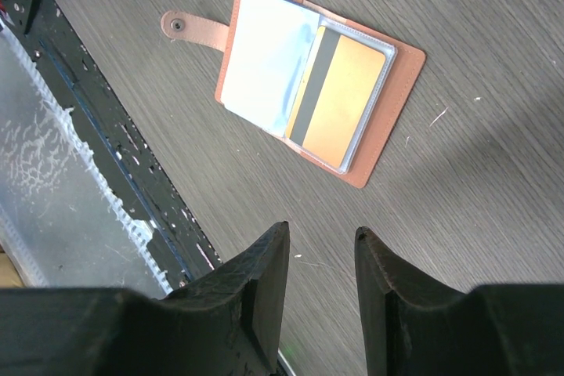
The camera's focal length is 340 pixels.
1. how big is the gold credit card lengthwise
Report lengths in inches.
3.3in.
2. Next, the distance between the gold credit card located at (344, 66) and the card holder located at (352, 170). Report lengths in inches.
2.9in.
3. What's the depth of the gold credit card in this frame? Report lengths in inches.
8.9in.
